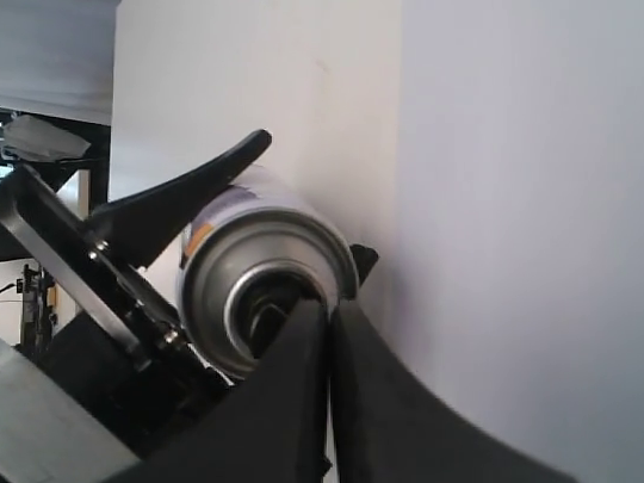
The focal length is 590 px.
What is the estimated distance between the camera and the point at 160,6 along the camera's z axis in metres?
0.613

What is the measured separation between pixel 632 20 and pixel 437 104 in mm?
83

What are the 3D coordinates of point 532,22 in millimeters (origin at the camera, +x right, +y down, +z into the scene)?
(72, -75, 199)

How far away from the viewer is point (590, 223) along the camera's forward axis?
0.600 ft

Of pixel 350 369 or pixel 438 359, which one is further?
pixel 438 359

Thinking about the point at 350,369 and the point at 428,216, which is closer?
the point at 350,369

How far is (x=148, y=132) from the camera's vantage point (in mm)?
649

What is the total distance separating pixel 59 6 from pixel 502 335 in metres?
1.173

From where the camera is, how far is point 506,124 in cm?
21.0

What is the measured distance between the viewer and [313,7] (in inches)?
12.70

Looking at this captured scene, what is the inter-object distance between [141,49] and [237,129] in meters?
0.356

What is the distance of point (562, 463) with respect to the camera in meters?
0.195

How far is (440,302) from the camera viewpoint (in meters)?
0.241

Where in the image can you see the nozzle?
(279, 305)

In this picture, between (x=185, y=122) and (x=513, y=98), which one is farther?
(x=185, y=122)

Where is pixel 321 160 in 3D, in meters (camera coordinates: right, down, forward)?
(0.000, -0.044, 0.318)

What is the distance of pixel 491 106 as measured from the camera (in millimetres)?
215

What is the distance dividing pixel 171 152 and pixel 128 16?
38.1 centimetres
